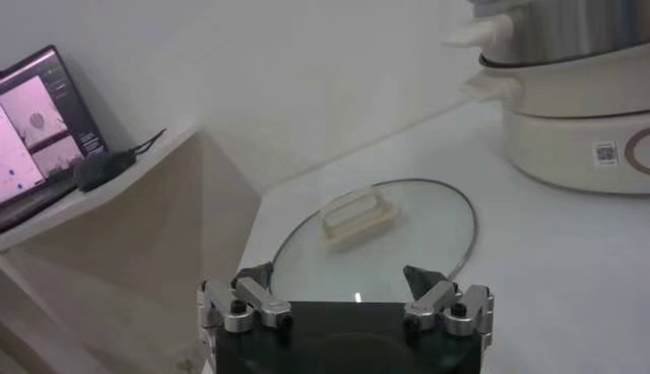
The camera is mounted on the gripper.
<question>Need the closer of the point at [440, 262] and the lid at [371, 239] to the camera. Reply in plain English.</question>
<answer>In the comparison between the point at [440, 262] and the lid at [371, 239], the closer to the camera is the point at [440, 262].</answer>
<question>What's the camera's distance to the point at [544, 37]? A rough figure will do. Reply in plain English.</question>
<answer>The camera sees the point at [544, 37] at a depth of 282 mm.</answer>
<question>Camera-to-point at [228, 178] range? A rough figure will do. Reply in plain English.</question>
<answer>In camera coordinates, the point at [228, 178] has a depth of 769 mm.</answer>
